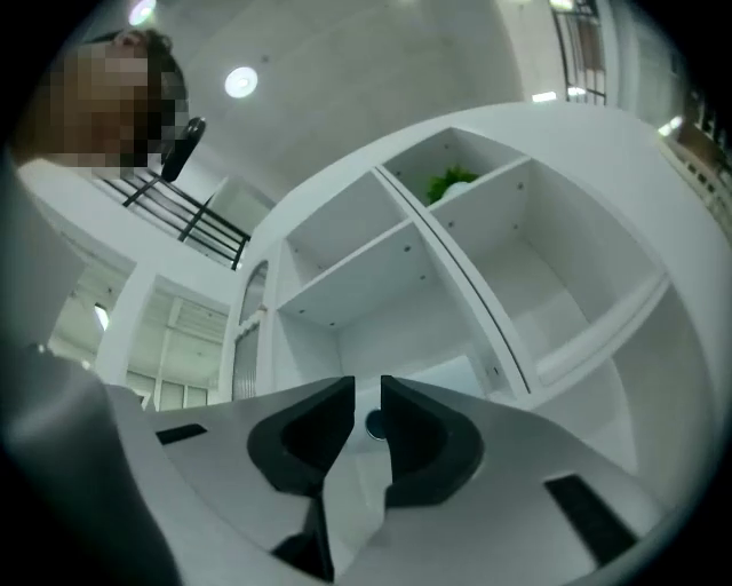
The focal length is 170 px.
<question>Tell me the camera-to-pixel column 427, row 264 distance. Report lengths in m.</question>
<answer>0.391 meters.</answer>
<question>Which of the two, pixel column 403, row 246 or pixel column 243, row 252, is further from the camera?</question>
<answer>Pixel column 243, row 252 is deeper.</answer>
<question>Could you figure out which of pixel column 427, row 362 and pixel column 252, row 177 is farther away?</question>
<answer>Pixel column 252, row 177 lies farther out.</answer>
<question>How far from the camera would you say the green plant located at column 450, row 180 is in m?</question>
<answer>0.340 meters or so.</answer>
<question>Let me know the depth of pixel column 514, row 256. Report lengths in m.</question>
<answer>It's 0.352 meters away.</answer>
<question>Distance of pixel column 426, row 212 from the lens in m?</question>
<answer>Estimated at 0.275 meters.</answer>
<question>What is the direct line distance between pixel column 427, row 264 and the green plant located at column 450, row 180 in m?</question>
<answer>About 0.211 meters.</answer>
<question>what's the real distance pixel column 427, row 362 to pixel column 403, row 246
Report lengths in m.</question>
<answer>Looks like 0.274 meters.</answer>
